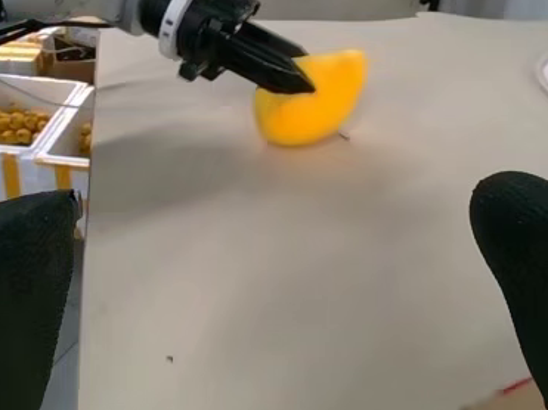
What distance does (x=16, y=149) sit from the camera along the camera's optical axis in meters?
1.29

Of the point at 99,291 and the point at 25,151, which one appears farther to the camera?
the point at 25,151

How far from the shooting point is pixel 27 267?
0.250ft

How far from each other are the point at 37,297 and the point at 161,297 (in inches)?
9.36

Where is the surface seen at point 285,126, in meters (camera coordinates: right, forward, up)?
(0.008, 0.415, 0.057)

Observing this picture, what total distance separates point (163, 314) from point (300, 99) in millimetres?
181

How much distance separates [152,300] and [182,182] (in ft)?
0.35

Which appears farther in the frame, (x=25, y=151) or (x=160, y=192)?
(x=25, y=151)

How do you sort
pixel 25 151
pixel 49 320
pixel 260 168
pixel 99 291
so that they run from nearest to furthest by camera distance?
pixel 49 320
pixel 99 291
pixel 260 168
pixel 25 151

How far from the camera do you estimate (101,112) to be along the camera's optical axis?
0.46 meters

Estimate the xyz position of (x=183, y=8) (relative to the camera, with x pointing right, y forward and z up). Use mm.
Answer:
(-61, 383, 133)

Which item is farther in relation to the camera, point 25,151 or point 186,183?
point 25,151

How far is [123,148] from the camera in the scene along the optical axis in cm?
42.1

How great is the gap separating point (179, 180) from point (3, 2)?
0.16 metres

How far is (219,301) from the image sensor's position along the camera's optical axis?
31.2cm

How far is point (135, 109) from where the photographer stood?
469mm

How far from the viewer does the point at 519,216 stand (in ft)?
0.29

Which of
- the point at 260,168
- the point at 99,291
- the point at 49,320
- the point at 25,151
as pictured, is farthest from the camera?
the point at 25,151

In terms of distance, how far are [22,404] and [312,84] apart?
13.68 inches

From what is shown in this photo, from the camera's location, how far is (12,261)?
73mm

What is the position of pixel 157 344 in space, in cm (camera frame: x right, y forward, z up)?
(-5.7, 28.6, -6.7)

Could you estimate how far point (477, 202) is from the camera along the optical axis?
0.10m
